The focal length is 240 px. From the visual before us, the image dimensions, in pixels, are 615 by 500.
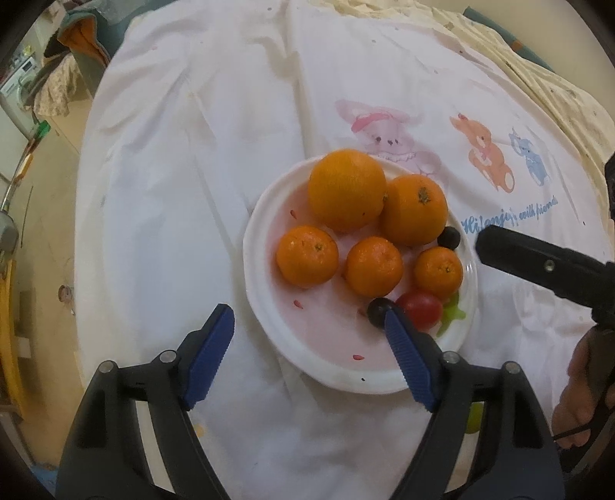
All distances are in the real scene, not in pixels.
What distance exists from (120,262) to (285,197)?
134mm

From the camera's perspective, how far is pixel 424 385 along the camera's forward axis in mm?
64

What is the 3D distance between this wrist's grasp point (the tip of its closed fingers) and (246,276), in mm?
46

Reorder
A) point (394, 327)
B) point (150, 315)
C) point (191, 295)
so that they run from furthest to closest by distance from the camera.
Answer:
point (191, 295)
point (150, 315)
point (394, 327)

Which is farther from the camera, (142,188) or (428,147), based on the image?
(428,147)

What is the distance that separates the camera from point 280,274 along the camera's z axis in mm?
167

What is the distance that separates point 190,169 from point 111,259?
0.10 m

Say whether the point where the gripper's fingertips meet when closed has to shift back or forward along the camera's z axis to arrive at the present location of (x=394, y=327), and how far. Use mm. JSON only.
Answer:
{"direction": "back", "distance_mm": 29}

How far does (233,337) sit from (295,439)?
3.43 inches

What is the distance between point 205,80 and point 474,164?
0.36m

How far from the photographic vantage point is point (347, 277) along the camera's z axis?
16.8 cm

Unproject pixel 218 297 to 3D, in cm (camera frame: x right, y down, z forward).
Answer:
(-6.2, 3.4, 15.2)

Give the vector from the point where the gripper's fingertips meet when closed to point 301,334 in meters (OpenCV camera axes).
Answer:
(-0.004, 0.025, 0.022)

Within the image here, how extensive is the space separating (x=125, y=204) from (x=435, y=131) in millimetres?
342

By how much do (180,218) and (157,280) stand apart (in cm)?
5.2

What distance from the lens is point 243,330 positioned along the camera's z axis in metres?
0.15

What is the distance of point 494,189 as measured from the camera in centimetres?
22.8

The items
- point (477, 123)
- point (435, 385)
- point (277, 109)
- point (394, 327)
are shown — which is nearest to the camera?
point (435, 385)

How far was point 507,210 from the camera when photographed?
0.22m

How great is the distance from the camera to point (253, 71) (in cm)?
23.9

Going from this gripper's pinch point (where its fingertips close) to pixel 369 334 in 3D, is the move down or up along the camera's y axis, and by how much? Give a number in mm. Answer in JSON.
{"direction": "down", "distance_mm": 32}

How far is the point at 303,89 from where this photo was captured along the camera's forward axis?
21.6 cm

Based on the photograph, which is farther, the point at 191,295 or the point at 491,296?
the point at 491,296

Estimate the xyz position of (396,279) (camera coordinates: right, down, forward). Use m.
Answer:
(0.063, 0.024, 0.161)

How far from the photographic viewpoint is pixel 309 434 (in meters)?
0.13

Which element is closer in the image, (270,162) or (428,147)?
(270,162)

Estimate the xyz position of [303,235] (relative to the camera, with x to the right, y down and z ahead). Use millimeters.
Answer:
(-4, -7, 156)
